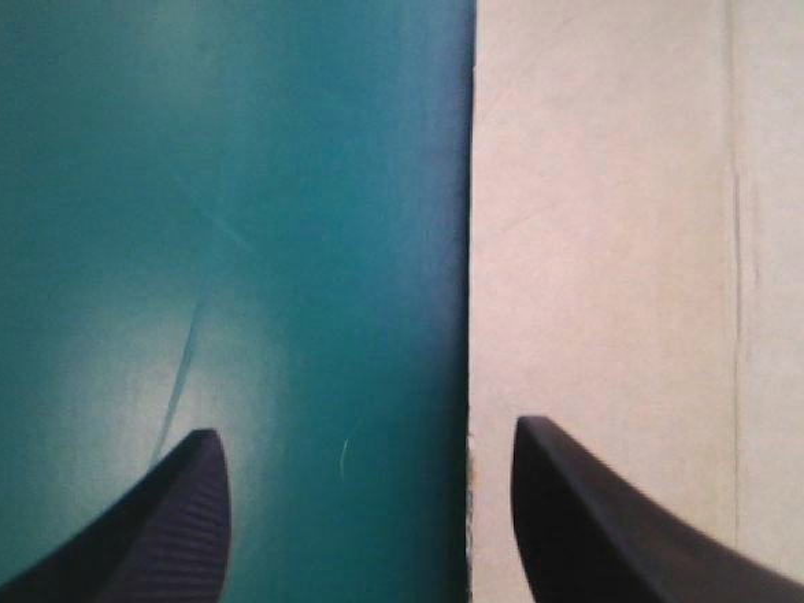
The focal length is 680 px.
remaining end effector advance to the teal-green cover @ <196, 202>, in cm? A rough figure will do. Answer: 18 cm.
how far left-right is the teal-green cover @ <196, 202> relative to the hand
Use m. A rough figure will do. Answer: 0.07 m to the left.
